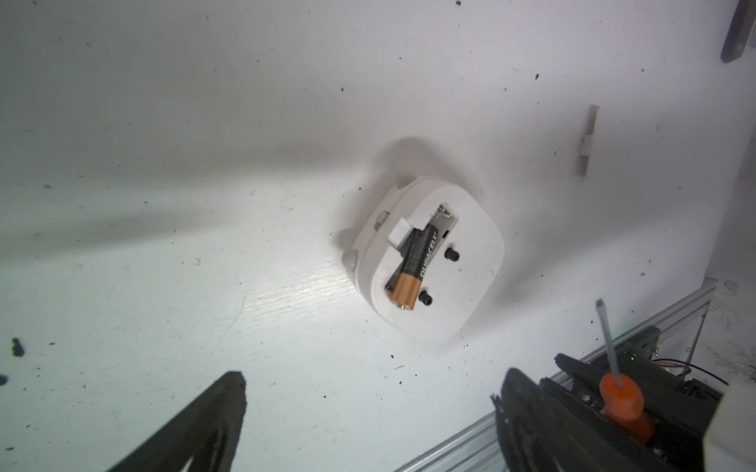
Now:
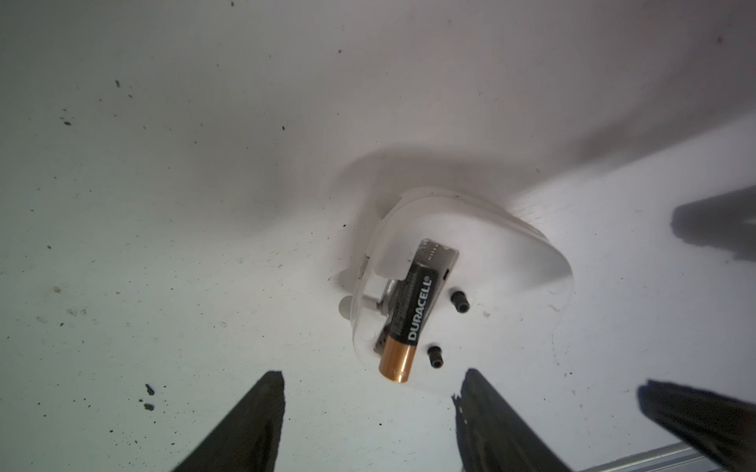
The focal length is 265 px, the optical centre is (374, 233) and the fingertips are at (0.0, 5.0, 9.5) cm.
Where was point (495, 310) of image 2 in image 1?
[465, 267]
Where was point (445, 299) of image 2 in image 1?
[441, 253]
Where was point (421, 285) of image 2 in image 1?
[431, 237]
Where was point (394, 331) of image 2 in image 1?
[409, 269]
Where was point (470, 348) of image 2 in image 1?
[446, 294]
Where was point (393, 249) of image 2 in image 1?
[424, 203]
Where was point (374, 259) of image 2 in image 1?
[404, 210]
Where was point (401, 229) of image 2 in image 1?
[432, 191]
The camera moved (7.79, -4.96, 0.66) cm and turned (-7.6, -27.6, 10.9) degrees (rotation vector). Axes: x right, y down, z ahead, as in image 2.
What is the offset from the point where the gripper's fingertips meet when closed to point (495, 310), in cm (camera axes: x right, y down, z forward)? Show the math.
Same point in image 1: (465, 267)
Lens distortion: small
With the camera's turn undone = (465, 267) rotated by (7.6, 27.6, -10.9) degrees = (656, 197)
Parallax in x = 656 − 495 = 161 px
Pixels from centre = 656 − 374 = 282 px
Depth = (focal length × move right − pixels from centre × move ahead) ÷ parallax = (265 × 7.79 − 282 × 0.66) ÷ 161 = (2064.35 − 186.12) ÷ 161 = 1878.23 ÷ 161 = 11.7 cm
Right of the camera ≈ 5.3 cm
Down from the camera ≈ 3.2 cm
Offset = (right, down, depth) − fingertips = (5.3, 3.2, 11.7) − (0.0, 5.0, 9.5) = (5.3, -1.8, 2.2) cm
Would the fingertips close on that exact spot? no
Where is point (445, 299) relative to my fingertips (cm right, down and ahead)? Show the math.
Same point in image 1: (441, 253)
Lens distortion: small
With the camera's turn undone = (441, 253) rotated by (7.6, 27.6, -10.9) degrees = (610, 186)
Parallax in x = 610 − 445 = 165 px
Pixels from centre = 610 − 374 = 236 px
Depth = (focal length × move right − pixels from centre × move ahead) ÷ parallax = (265 × 7.79 − 236 × 0.66) ÷ 165 = (2064.35 − 155.76) ÷ 165 = 1908.59 ÷ 165 = 11.6 cm
Right of the camera ≈ 3.1 cm
Down from the camera ≈ 2.7 cm
Offset = (right, down, depth) − fingertips = (3.1, 2.7, 11.6) − (0.0, 5.0, 9.5) = (3.1, -2.3, 2.1) cm
Would the fingertips close on that exact spot? no
